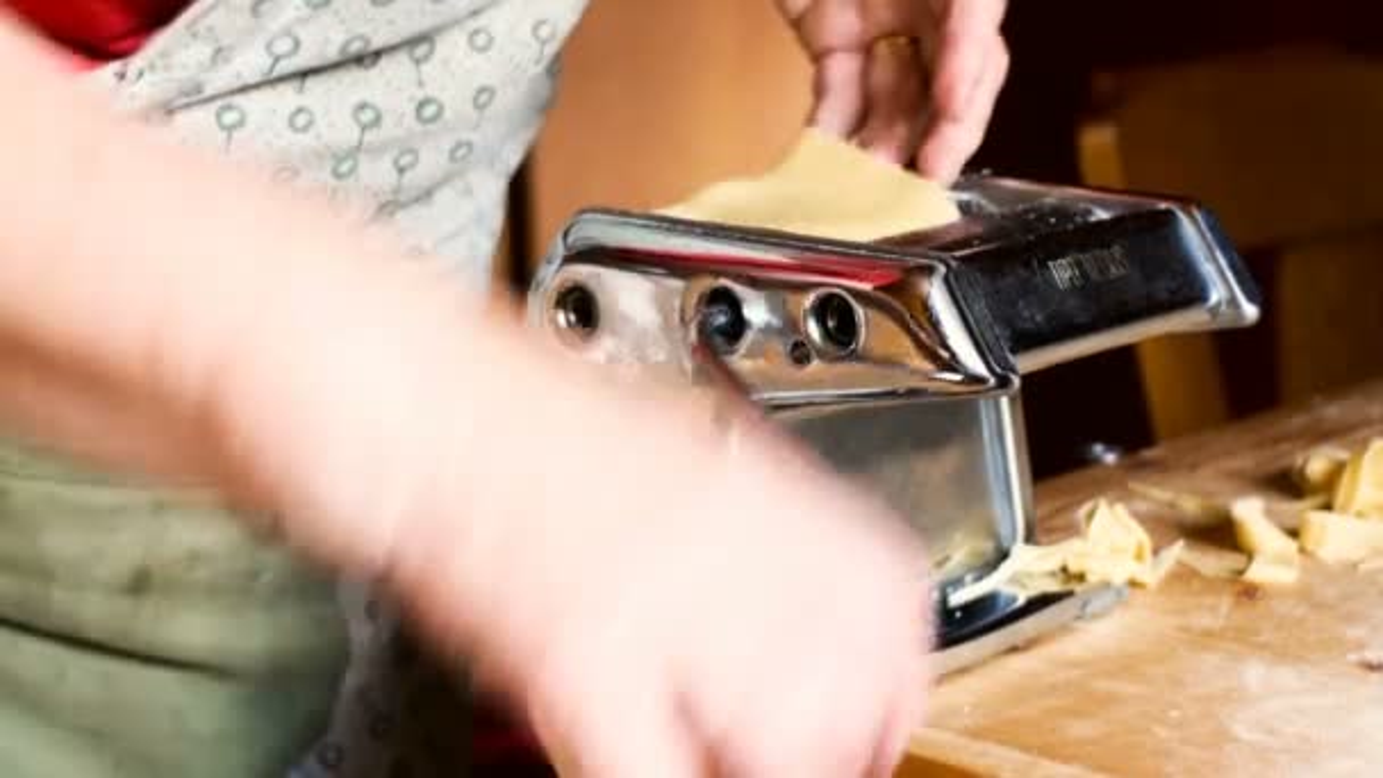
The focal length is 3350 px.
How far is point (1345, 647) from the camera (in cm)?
98.8
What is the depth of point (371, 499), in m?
0.702
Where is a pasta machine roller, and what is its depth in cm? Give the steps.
Location: (904, 346)
Endpoints: (528, 312), (1252, 319)
Span in the image = √((1252 − 528)² + (319 − 312)²) = 724 px
True span ≈ 21.0 cm
Depth = focal length × true span ÷ span in the image = 3350 × 21.0 ÷ 724 = 97.2 cm
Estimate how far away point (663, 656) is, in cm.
69.4
